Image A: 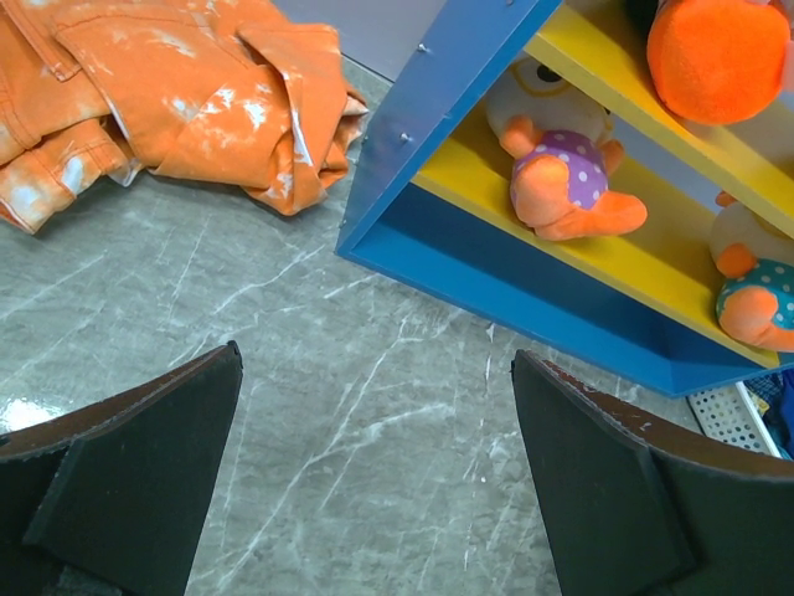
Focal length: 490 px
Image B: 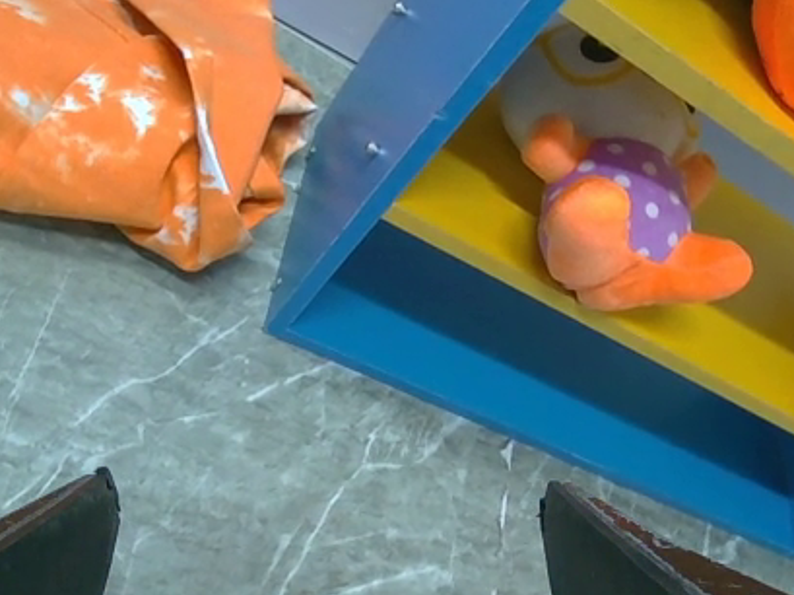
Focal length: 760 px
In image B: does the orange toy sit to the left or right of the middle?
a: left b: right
b: right
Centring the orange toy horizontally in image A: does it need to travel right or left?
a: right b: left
b: left
